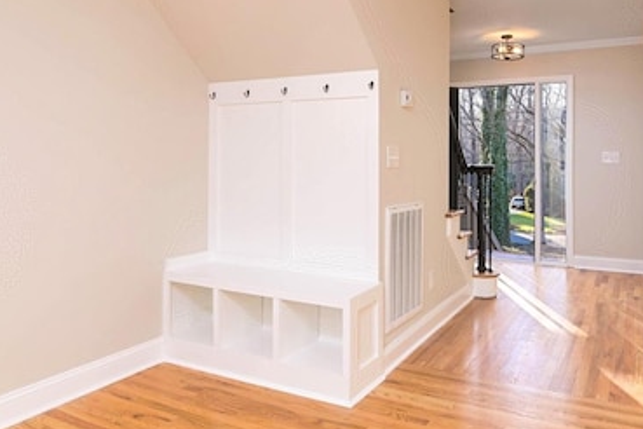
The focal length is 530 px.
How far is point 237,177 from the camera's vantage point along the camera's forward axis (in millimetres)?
3389

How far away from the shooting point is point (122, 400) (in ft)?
8.98

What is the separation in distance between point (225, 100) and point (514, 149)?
403cm

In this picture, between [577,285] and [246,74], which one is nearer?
[246,74]

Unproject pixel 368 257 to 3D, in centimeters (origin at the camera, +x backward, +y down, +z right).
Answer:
(-294, 23, 26)

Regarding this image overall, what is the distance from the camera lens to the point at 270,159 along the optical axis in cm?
326

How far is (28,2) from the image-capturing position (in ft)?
7.95

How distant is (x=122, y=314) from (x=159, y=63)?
141 cm

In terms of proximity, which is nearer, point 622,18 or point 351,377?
point 351,377

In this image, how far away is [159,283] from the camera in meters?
3.20

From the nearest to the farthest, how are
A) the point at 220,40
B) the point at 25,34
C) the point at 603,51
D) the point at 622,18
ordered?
the point at 25,34 → the point at 220,40 → the point at 622,18 → the point at 603,51

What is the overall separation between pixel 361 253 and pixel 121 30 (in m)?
1.76

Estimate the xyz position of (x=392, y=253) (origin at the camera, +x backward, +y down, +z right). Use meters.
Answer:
(-3.05, 0.22, 0.42)

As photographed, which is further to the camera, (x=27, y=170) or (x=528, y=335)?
(x=528, y=335)

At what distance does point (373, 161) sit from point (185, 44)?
137 cm

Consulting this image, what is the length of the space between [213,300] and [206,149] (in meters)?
0.96

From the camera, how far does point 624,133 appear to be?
5.37 meters

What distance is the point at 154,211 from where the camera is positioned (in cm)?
312

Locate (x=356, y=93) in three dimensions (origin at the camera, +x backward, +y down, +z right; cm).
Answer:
(-288, -68, 20)

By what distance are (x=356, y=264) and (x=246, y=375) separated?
828mm

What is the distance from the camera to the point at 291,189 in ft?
10.5

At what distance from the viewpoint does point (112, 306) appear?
2.93 metres

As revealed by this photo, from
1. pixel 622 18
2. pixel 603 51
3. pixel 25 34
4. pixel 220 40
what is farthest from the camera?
pixel 603 51
